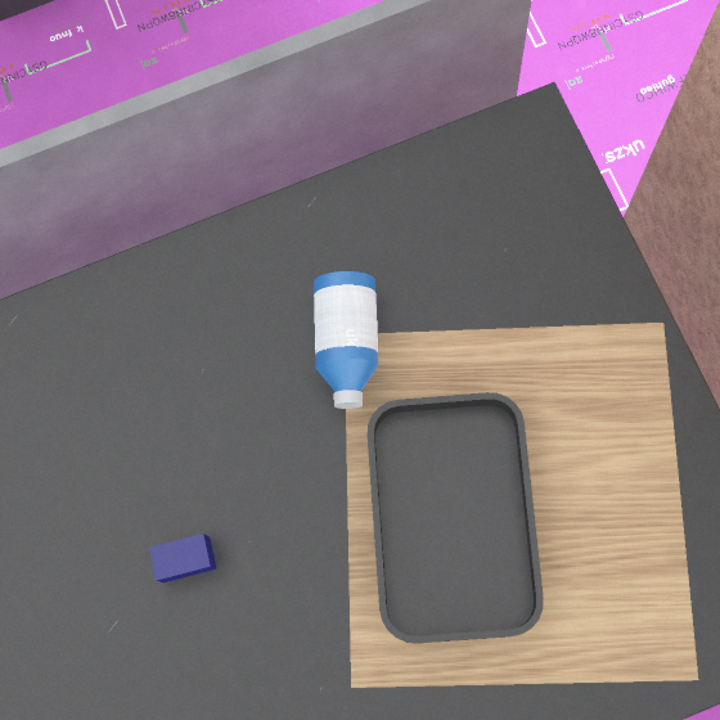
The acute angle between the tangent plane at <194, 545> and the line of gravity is 90 degrees.
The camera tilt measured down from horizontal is 75 degrees.
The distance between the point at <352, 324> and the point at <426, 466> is 16.8 cm.
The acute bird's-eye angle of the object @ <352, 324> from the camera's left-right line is 88 degrees.
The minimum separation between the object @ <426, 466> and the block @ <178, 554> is 16.7 cm.
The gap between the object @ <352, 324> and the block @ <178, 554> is 18.6 cm.
